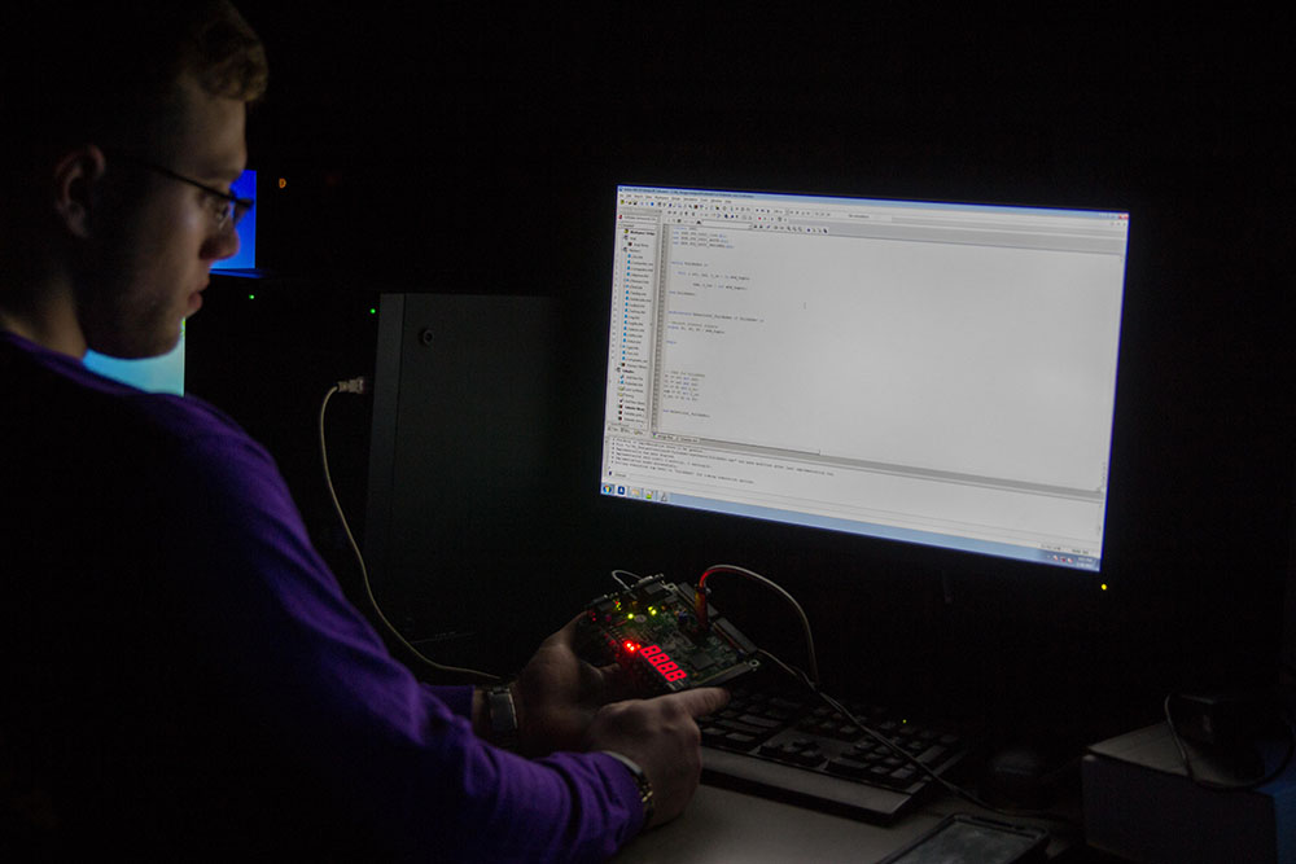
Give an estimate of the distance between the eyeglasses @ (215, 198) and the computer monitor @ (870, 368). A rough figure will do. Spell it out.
sixty-one centimetres

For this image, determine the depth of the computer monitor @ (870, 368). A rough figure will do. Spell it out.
one hundred sixty-seven centimetres

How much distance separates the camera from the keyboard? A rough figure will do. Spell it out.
one hundred fifty-five centimetres

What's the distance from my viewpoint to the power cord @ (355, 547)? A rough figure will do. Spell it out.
one hundred seventy centimetres

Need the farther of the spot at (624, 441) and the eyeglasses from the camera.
the spot at (624, 441)

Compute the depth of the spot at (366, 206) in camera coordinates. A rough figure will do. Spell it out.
two hundred seven centimetres

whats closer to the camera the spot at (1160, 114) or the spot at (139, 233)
the spot at (139, 233)

